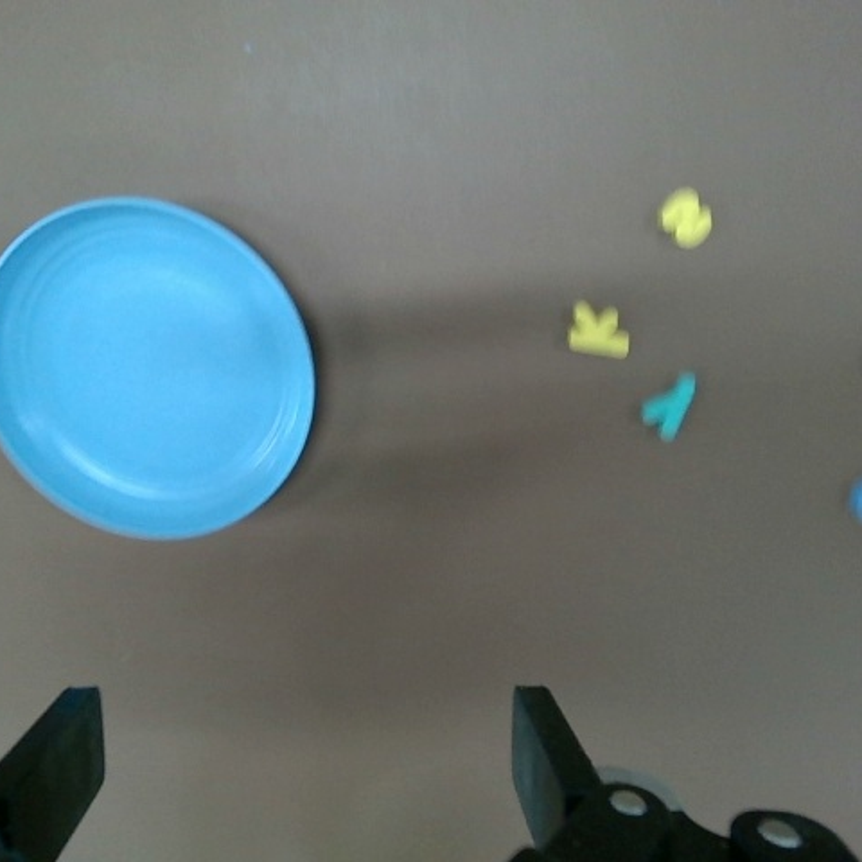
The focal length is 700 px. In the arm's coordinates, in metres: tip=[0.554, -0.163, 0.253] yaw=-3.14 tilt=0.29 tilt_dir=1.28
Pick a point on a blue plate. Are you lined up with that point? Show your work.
Blue plate: pixel (142, 358)
Going straight down, the gripper lands at: (373, 384)
Error right in the image ≈ -0.135 m
Error up in the image ≈ 0.017 m
Image right, in the arm's axes = (cos(yaw), sin(yaw)) = (cos(-3.14), sin(-3.14)) = (-1.000, -0.002)
Image up, in the arm's axes = (-sin(yaw), cos(yaw)) = (0.002, -1.000)
Move = error right · image right + error up · image up = -0.135 · (-1.000, -0.002) + 0.017 · (0.002, -1.000) = (0.135, -0.017) m
Target = tip + move = (0.554, -0.163) + (0.135, -0.017) = (0.689, -0.180) m
Length of the move = √(0.135² + (-0.017)²) = 0.136 m
Lined up (within 0.02 m)? 0.136 ≥ 0.02, so no
